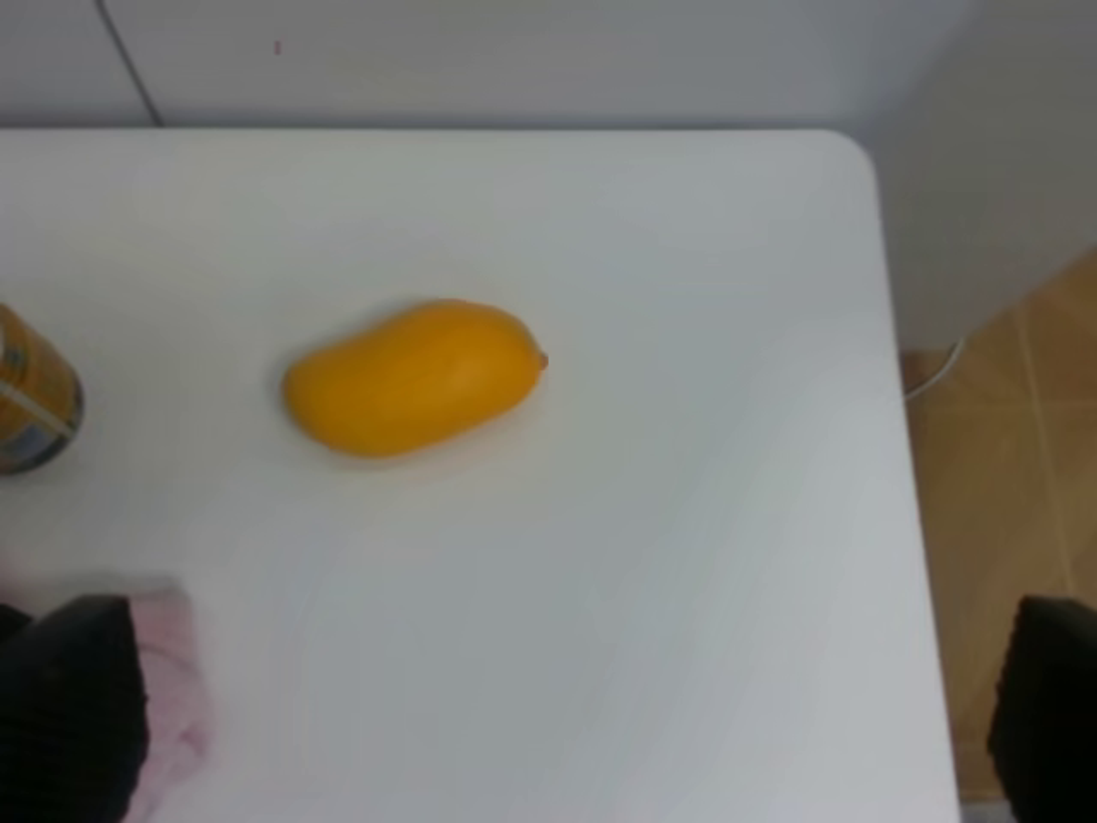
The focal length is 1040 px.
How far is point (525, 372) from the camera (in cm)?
50.0
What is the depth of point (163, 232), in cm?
54.6
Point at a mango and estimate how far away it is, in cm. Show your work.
Pixel: (412, 372)
Edges: (303, 430), (526, 329)
Size in the image = √((526 − 303)² + (430 − 329)²) = 245 px
Actual size ≈ 11.5 cm
Distance = focal length × actual size ÷ size in the image = 1040 × 11.5 ÷ 245 = 48.8 cm
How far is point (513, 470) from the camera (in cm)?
52.7
